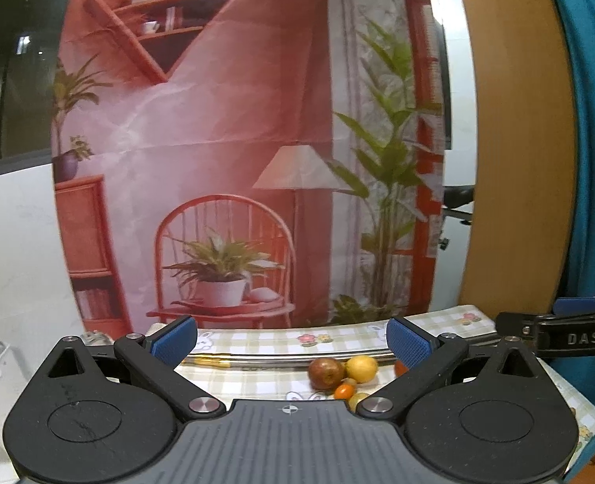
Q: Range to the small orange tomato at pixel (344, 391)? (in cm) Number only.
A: 49.2
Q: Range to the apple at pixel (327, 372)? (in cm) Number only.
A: 52.5
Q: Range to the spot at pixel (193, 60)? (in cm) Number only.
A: 78.4
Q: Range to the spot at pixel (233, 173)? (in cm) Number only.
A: 89.2
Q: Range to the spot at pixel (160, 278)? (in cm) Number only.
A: 91.6
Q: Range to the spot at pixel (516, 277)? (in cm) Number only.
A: 70.3
